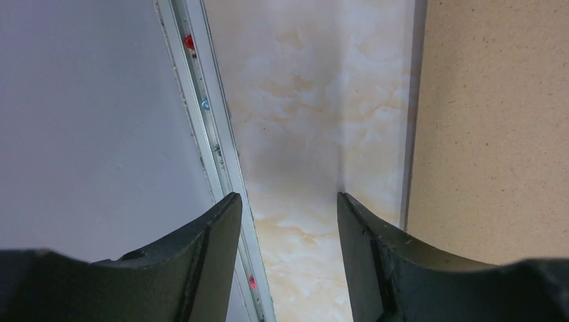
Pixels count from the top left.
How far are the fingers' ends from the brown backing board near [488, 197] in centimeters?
9.0

